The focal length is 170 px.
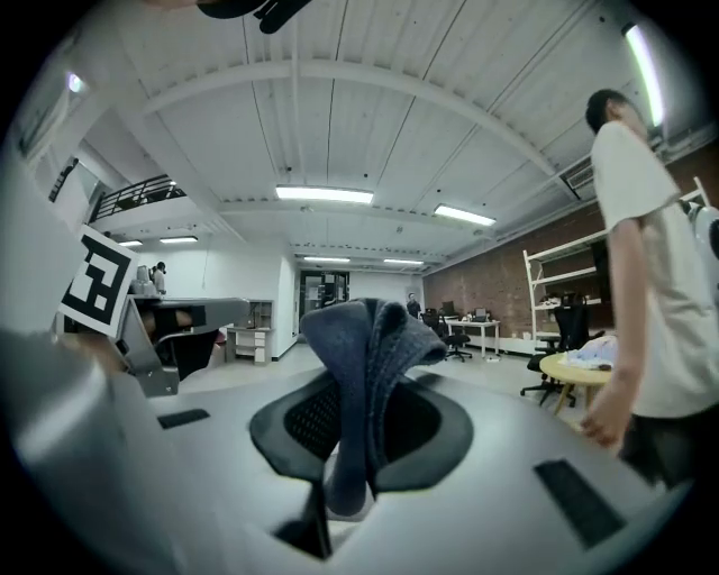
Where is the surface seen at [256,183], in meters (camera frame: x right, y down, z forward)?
(-1.609, -1.481, 2.041)

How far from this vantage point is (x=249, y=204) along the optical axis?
239.2cm

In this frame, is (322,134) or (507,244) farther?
(507,244)

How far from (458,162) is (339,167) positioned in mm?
1542

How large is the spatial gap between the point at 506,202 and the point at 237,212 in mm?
4704

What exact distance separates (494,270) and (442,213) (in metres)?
2.467

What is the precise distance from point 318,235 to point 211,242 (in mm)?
2776

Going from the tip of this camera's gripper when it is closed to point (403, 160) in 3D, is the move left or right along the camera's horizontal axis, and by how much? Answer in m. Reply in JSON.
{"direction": "right", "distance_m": 0.488}

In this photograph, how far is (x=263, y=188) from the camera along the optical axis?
2.164 metres

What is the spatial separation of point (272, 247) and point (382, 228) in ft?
8.434

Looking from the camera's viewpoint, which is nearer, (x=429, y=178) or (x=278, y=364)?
(x=429, y=178)

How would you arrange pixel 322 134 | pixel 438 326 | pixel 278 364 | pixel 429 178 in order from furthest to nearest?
pixel 438 326 → pixel 278 364 → pixel 429 178 → pixel 322 134

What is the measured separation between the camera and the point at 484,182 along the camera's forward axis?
1994 millimetres

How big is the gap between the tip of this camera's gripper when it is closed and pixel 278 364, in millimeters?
3731

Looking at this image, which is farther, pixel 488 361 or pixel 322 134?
pixel 488 361

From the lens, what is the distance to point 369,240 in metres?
4.281

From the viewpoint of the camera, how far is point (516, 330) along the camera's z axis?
290.7cm

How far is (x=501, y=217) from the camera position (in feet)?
9.174

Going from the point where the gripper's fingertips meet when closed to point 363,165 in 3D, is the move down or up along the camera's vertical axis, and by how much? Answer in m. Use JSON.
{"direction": "up", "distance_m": 1.564}

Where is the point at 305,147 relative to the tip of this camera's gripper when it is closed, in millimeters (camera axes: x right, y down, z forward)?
(-689, -1624, 1479)

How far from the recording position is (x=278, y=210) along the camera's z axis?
2475 mm

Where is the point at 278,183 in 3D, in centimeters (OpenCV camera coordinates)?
(-127.7, -146.4, 210.8)

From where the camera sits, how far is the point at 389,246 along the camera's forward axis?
4.645 meters

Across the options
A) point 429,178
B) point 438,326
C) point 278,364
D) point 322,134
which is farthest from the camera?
point 438,326

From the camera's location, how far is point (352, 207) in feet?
8.964

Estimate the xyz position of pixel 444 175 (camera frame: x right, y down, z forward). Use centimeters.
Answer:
(110.1, -150.1, 199.9)

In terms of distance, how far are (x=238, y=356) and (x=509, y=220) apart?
21.585ft
